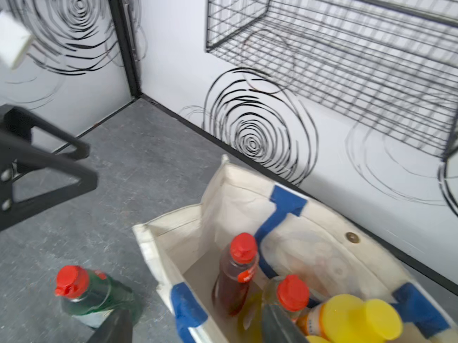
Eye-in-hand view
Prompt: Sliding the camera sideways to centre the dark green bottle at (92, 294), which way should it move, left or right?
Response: Left.

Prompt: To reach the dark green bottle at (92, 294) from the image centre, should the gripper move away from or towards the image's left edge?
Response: Towards.

